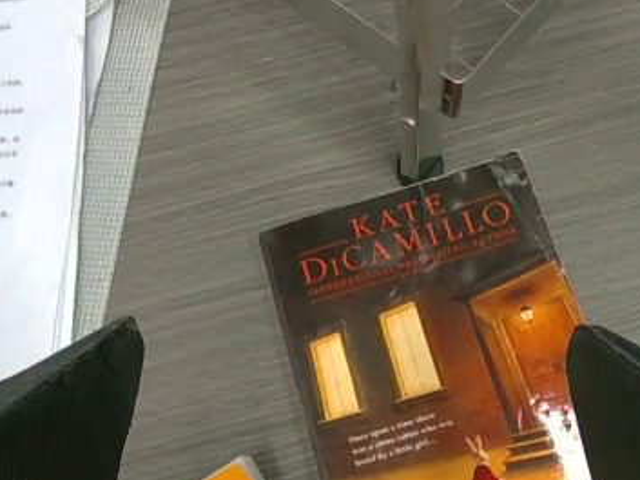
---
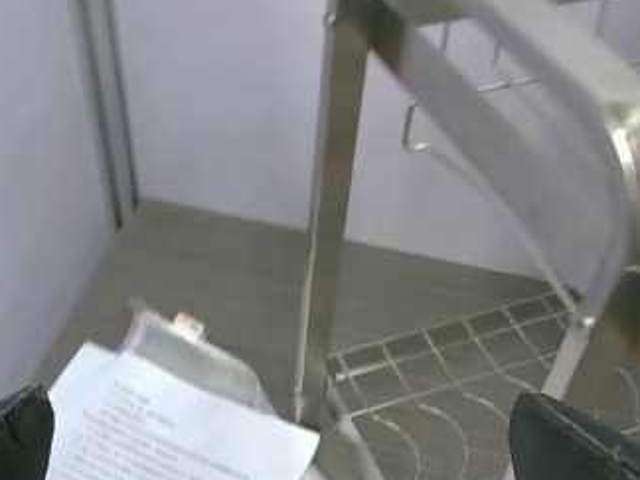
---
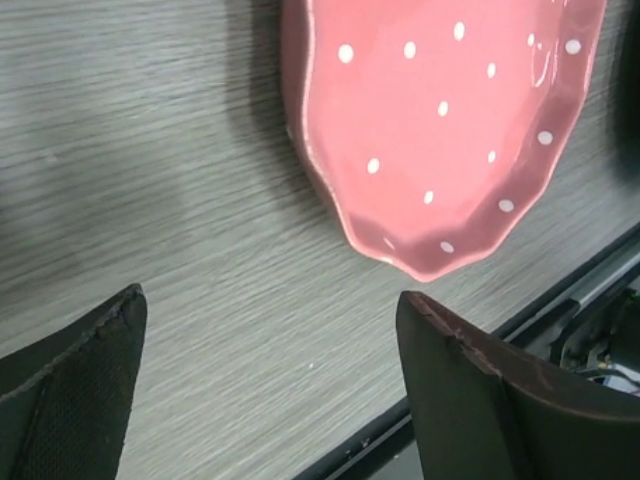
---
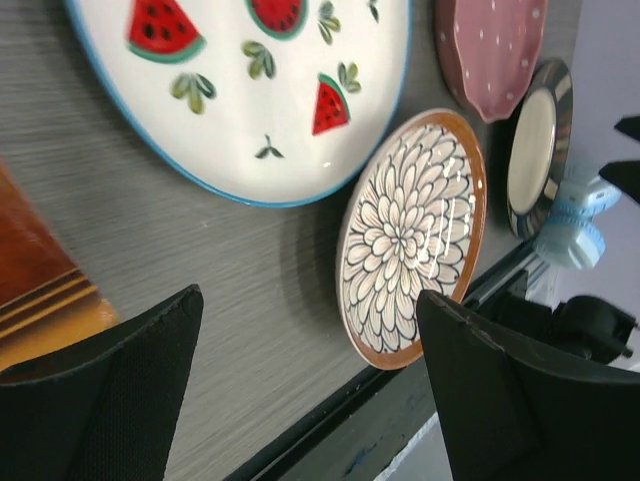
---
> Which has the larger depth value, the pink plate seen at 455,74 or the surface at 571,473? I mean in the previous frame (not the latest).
The pink plate seen at 455,74.
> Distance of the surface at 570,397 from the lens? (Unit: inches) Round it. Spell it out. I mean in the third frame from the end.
Ten inches.
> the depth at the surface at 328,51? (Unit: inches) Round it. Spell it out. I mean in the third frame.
Seven inches.
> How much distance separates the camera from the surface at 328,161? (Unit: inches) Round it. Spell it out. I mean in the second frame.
Sixteen inches.
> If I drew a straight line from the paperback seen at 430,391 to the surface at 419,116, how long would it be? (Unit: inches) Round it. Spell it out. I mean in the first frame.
Five inches.
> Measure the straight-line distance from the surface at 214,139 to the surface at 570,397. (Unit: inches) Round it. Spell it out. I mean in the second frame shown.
Twenty-one inches.
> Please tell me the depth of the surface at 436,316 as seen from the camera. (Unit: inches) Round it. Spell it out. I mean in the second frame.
Twenty-eight inches.
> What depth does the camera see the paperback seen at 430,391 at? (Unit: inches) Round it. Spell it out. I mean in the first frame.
Twelve inches.
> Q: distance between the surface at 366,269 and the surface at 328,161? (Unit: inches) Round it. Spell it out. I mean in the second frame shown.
Fourteen inches.
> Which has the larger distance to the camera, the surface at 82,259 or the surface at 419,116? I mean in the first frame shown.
The surface at 82,259.
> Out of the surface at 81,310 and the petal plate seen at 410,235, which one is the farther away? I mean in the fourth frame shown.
The petal plate seen at 410,235.
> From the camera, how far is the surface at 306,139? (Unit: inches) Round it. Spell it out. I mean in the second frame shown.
Twenty-eight inches.
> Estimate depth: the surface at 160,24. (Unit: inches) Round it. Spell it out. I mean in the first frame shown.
Sixteen inches.
